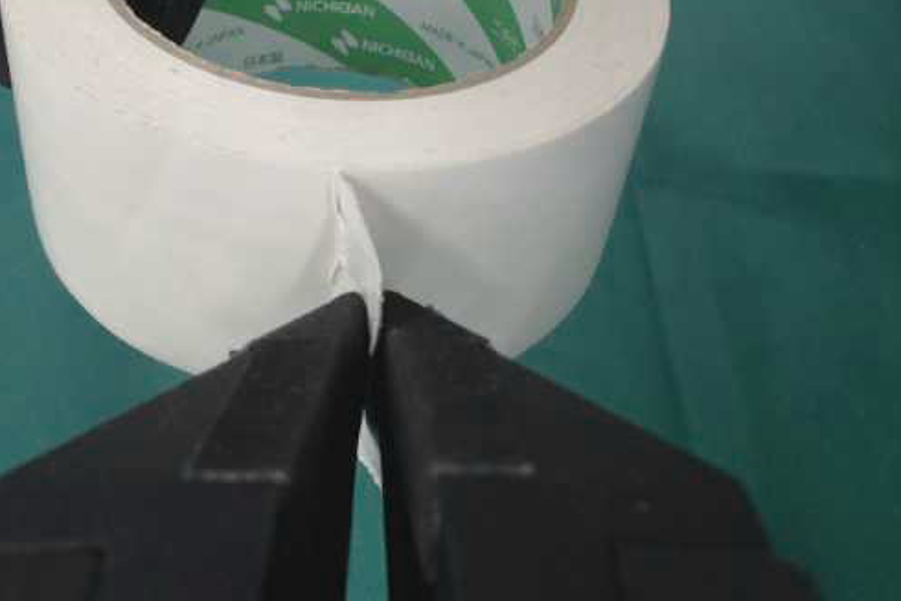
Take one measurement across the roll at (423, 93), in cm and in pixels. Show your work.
True span ≈ 8.4 cm
Edge pixels: (18, 115), (652, 82)
Span in pixels = √((652 − 18)² + (115 − 82)²) = 635 px
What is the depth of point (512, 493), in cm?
8.7
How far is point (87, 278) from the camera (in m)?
0.164
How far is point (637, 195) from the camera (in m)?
0.415
